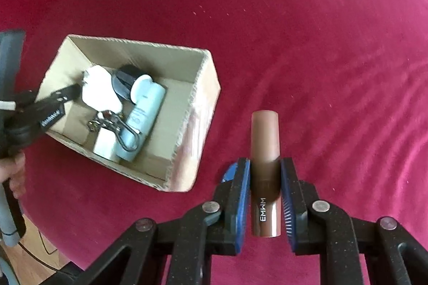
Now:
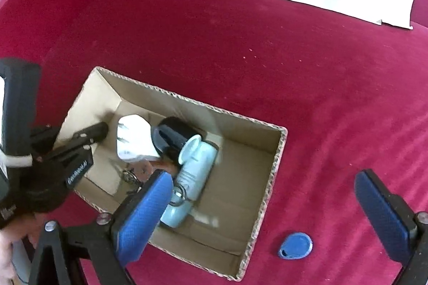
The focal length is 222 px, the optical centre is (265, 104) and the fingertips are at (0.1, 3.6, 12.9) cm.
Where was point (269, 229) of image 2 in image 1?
[212, 159]
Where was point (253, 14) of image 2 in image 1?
out of view
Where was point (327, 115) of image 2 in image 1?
[267, 52]
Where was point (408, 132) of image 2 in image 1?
[356, 67]
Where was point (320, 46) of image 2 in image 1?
out of view
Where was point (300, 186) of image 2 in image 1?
[240, 118]
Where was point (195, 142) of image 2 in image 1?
[146, 82]
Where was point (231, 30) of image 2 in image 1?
out of view
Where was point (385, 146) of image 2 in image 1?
[330, 80]
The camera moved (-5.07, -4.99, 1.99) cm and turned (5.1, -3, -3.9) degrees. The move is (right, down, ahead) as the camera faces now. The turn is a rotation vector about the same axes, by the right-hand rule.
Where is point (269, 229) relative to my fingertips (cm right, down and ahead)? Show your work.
In image 1: (212, 159)
Lens distortion: too large to triangulate
Depth by eye ≈ 19.0 cm
Right of the camera ≈ 0.3 cm
Down from the camera ≈ 12.1 cm
Offset = (right, down, depth) - fingertips = (0.3, 12.1, 19.0) - (0.1, 3.6, 12.9) = (0.2, 8.5, 6.1) cm
Would the fingertips close on that exact spot? no
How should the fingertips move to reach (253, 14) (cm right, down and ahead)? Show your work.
In image 1: out of view, so can't triangulate
Depth by eye ≈ 31.8 cm
Right of the camera ≈ -1.9 cm
Down from the camera ≈ -13.8 cm
Offset = (right, down, depth) - fingertips = (-1.9, -13.8, 31.8) - (0.1, 3.6, 12.9) = (-2.0, -17.4, 18.9) cm
Would the fingertips close on that exact spot? no
